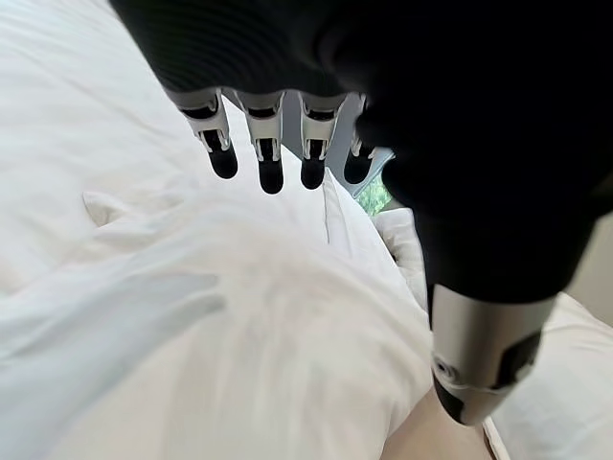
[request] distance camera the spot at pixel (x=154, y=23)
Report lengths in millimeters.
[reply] 67mm
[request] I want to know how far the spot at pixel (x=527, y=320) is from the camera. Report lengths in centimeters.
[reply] 7.2cm
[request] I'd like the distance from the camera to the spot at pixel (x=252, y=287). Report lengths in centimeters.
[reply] 23.6cm
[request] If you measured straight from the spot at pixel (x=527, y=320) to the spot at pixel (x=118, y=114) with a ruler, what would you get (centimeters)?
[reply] 43.7cm
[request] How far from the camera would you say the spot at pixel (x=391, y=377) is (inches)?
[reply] 9.8in
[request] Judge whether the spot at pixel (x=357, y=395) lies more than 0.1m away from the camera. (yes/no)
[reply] yes
